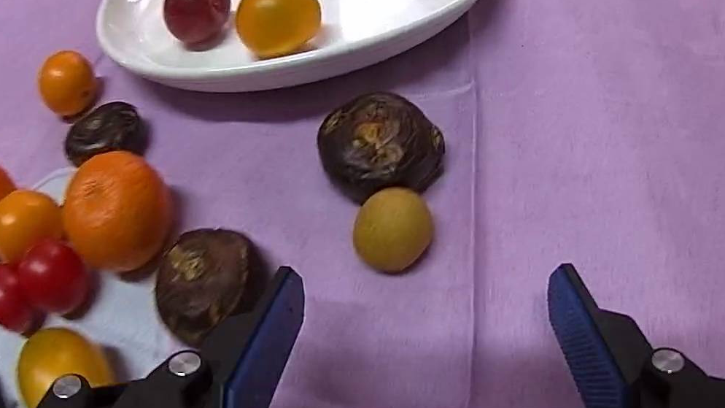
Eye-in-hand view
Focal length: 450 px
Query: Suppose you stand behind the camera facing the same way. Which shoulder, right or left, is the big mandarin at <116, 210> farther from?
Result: Right
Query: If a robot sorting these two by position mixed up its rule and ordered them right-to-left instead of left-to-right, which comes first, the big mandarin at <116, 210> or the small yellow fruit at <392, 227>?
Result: The small yellow fruit
